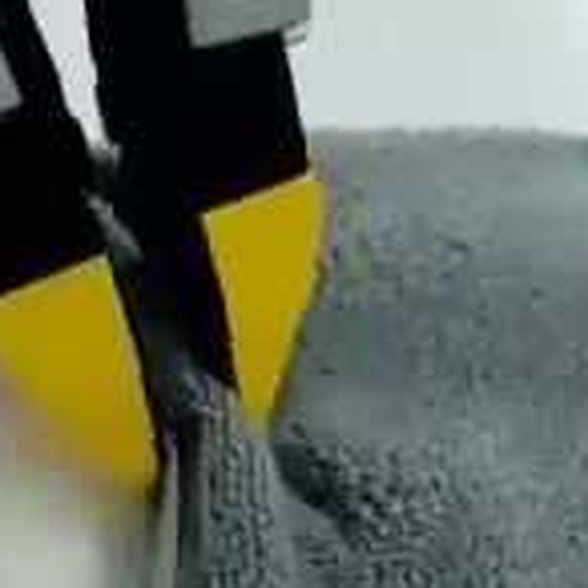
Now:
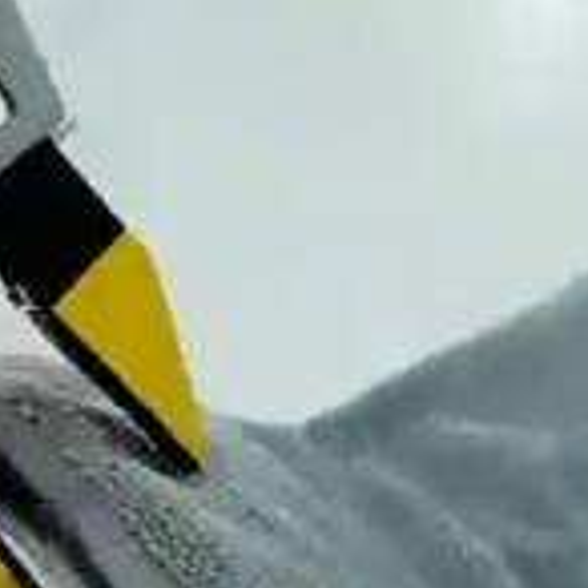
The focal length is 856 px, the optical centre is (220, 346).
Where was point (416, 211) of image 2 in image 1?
[567, 10]
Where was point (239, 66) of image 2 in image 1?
out of view
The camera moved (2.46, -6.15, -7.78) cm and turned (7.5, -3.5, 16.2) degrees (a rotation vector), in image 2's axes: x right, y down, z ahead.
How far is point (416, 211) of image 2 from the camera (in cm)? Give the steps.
Match in image 1: (567, 10)
Lens distortion: too large to triangulate
Depth by eye ≈ 36.8 cm
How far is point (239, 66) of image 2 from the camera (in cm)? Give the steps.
Match in image 1: out of view, so can't triangulate
Depth by eye ≈ 46.6 cm
